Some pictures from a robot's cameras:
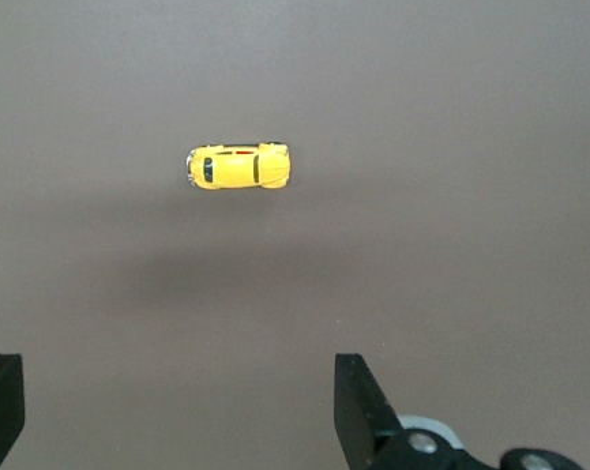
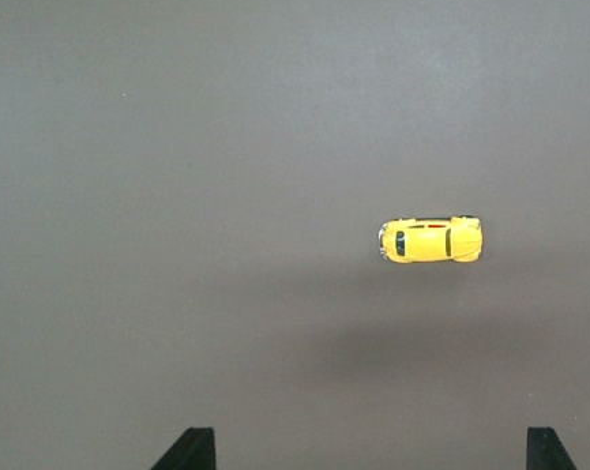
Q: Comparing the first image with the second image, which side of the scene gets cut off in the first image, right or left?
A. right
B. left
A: B
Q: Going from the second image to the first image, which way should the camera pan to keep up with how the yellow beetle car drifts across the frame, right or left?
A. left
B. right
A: A
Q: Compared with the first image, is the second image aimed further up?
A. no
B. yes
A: B
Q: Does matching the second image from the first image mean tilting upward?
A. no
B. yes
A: B
